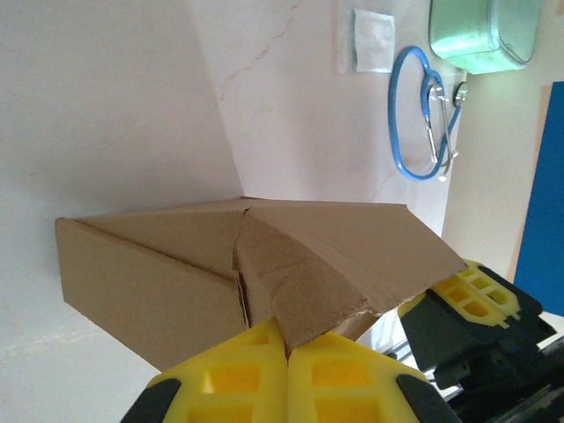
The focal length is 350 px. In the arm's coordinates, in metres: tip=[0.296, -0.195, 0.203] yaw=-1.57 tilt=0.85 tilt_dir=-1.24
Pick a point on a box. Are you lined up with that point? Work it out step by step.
Box: pixel (151, 274)
Where the gripper would land, going straight down: (229, 310)
Gap right in the image ≈ -0.005 m
Gap up in the image ≈ 0.001 m
Image right, in the arm's axes = (cos(yaw), sin(yaw)) = (cos(-1.57), sin(-1.57)) = (0.001, -1.000)
Image up, in the arm's axes = (-sin(yaw), cos(yaw)) = (1.000, 0.001)
Move = gap right * image right + gap up * image up = -0.005 * (0.001, -1.000) + 0.001 * (1.000, 0.001) = (0.001, 0.005) m
Target = tip + move = (0.296, -0.195) + (0.001, 0.005) = (0.297, -0.190) m
Distance to move = sqrt(0.001^2 + 0.005^2) = 0.005 m
Lined up (within 0.02 m)? 0.005 < 0.02, so yes
